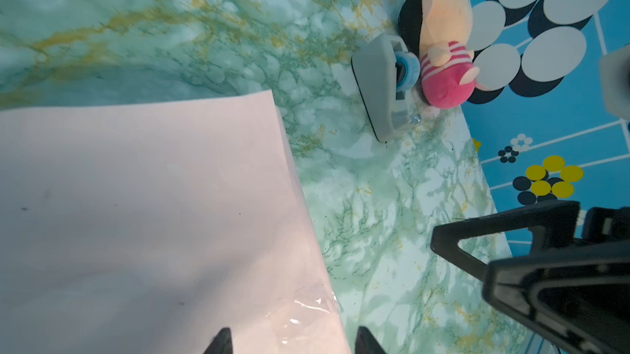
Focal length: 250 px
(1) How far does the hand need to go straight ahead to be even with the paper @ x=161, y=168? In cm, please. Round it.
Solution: 6 centimetres.
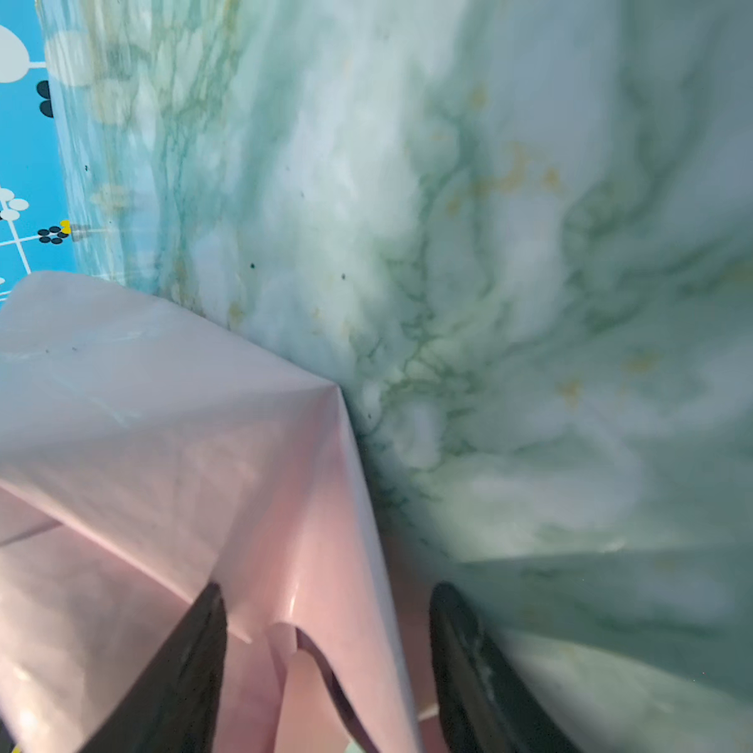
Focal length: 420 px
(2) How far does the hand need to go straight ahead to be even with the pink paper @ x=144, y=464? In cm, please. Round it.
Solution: 1 centimetre.
